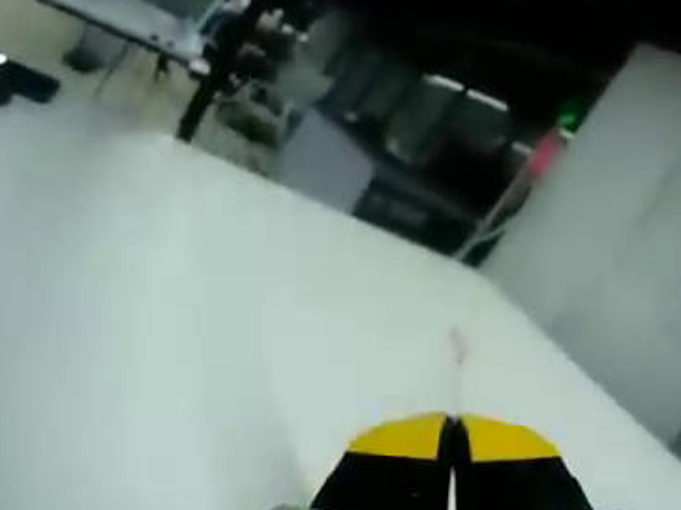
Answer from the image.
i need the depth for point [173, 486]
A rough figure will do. 0.17 meters
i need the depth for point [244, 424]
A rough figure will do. 0.24 meters
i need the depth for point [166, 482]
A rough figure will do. 0.17 meters
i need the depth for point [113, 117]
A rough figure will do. 0.51 meters
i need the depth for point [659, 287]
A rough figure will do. 1.90 meters
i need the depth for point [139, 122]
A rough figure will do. 0.57 meters
